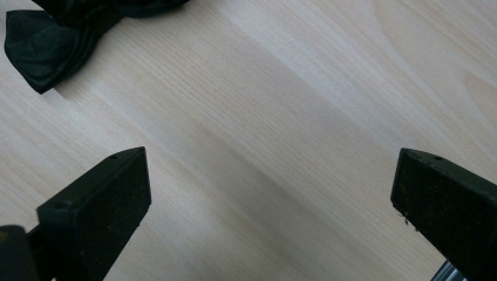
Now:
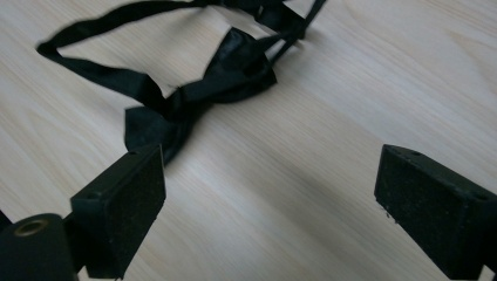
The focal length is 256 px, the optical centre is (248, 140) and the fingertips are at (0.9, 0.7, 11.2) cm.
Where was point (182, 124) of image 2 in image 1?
[80, 33]
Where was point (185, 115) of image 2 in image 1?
[84, 22]
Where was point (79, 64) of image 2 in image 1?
out of view
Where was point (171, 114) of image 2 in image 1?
[63, 15]
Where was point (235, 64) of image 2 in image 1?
out of view
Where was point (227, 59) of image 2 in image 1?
out of view
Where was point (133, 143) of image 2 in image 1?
[16, 51]
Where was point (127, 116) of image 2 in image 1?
[8, 19]
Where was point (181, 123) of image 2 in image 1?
[79, 31]
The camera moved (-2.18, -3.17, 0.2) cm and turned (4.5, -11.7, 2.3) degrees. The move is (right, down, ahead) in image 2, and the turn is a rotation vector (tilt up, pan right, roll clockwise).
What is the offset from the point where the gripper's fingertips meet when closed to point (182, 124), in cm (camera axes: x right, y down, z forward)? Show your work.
In image 1: (80, 33)
Lens distortion: small
With the camera's turn undone = (80, 33) rotated by (-4.5, 11.7, -2.3) degrees = (147, 70)
Parallax in y = 70 − 124 = -54 px
Pixels from centre = 70 − 140 = -70 px
Depth = (focal length × move down − pixels from centre × move ahead) ÷ parallax = (256 × (-3.17) − (-70) × 0.2) ÷ (-54) = (-811.52 − (-14)) ÷ (-54) = -797.52 ÷ (-54) = 14.8 cm
Right of the camera = (x − centre x) × depth ÷ focal length = (182 − 248) × 14.8 ÷ 256 = -3.8 cm
Down from the camera = (y − centre y) × depth ÷ focal length = (124 − 140) × 14.8 ÷ 256 = -0.9 cm
From the fingertips = (right, down, depth) − fingertips = (-3.8, -0.9, 14.8) − (0.9, 0.7, 11.2) = (-4.7, -1.6, 3.6) cm
Would closing now pinch that exact spot? no
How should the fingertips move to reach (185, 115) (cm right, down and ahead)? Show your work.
In image 1: (84, 22)
Lens distortion: small
With the camera's turn undone = (84, 22) rotated by (-4.5, 11.7, -2.3) degrees = (150, 61)
Parallax in y = 61 − 115 = -54 px
Pixels from centre = 61 − 140 = -79 px
Depth = (focal length × move down − pixels from centre × move ahead) ÷ parallax = (256 × (-3.17) − (-79) × 0.2) ÷ (-54) = (-811.52 − (-15.8)) ÷ (-54) = -795.72 ÷ (-54) = 14.7 cm
Right of the camera = (x − centre x) × depth ÷ focal length = (185 − 248) × 14.7 ÷ 256 = -3.6 cm
Down from the camera = (y − centre y) × depth ÷ focal length = (115 − 140) × 14.7 ÷ 256 = -1.4 cm
From the fingertips = (right, down, depth) − fingertips = (-3.6, -1.4, 14.7) − (0.9, 0.7, 11.2) = (-4.5, -2.1, 3.5) cm
Would closing now pinch that exact spot? no
